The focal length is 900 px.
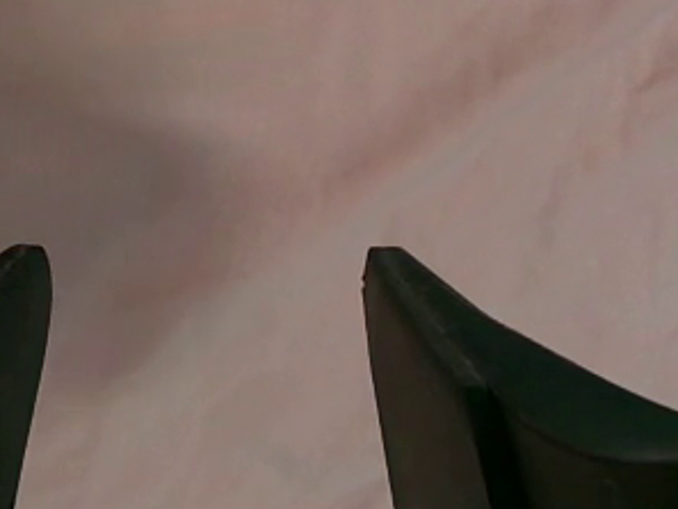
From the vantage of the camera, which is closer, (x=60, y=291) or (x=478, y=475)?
(x=478, y=475)

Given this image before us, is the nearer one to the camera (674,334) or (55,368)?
(55,368)

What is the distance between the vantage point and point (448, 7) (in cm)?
18.5

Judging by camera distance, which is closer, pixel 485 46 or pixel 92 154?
pixel 92 154

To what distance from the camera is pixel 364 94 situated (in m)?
0.185

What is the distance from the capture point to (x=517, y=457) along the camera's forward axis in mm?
73

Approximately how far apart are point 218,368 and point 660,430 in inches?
5.30

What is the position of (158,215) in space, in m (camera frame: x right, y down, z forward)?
(-0.036, -0.008, 0.176)

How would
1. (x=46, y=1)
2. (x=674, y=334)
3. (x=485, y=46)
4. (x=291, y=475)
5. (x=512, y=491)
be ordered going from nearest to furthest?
(x=512, y=491)
(x=46, y=1)
(x=485, y=46)
(x=291, y=475)
(x=674, y=334)

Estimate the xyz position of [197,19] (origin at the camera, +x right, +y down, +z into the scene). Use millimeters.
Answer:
(-27, -44, 163)

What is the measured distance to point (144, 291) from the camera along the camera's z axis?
0.598ft

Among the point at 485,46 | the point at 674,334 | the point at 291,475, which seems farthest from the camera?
the point at 674,334

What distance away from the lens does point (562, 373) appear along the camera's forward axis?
0.308ft

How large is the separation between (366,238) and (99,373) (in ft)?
0.212

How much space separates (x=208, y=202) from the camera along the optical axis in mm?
180

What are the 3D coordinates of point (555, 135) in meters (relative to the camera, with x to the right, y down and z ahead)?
(0.050, -0.028, 0.212)

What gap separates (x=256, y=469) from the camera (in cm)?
21.4

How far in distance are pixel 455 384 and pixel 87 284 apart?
4.14 inches

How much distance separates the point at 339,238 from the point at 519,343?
0.323 ft

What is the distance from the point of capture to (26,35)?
0.494 ft

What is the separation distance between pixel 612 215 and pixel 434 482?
14.4cm

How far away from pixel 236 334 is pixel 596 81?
101 mm

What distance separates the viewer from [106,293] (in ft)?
0.586
